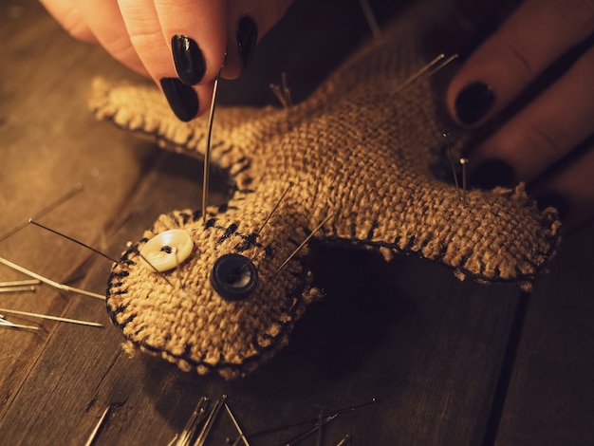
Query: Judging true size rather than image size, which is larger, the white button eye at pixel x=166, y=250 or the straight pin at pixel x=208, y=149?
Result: The straight pin.
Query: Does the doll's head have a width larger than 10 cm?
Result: No.
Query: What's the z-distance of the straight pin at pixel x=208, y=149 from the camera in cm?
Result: ~19.0 cm.
